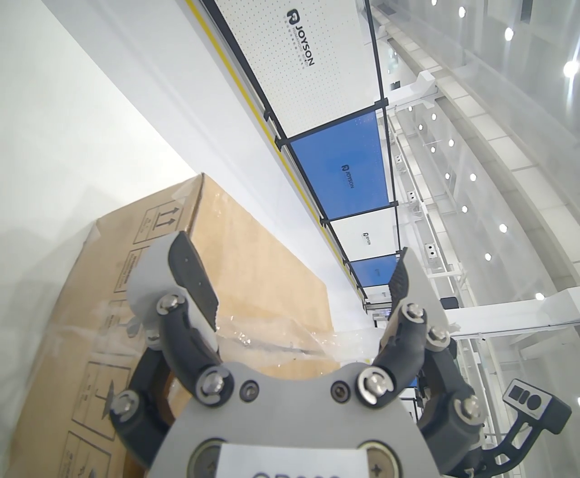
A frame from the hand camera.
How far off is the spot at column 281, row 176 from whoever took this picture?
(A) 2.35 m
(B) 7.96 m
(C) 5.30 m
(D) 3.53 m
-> A
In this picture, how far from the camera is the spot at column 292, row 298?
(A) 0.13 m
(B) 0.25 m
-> B
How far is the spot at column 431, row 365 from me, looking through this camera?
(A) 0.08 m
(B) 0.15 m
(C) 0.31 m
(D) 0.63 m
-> A
